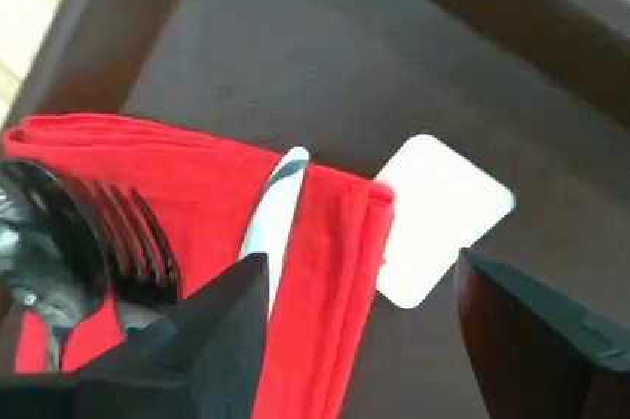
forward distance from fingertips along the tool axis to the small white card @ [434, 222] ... 4 cm.
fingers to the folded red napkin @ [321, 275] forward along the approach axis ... 3 cm.
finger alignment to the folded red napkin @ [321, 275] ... Left: 1 cm, down: 2 cm.
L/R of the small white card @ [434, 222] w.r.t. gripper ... Right.
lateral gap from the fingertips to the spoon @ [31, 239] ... Left: 11 cm.
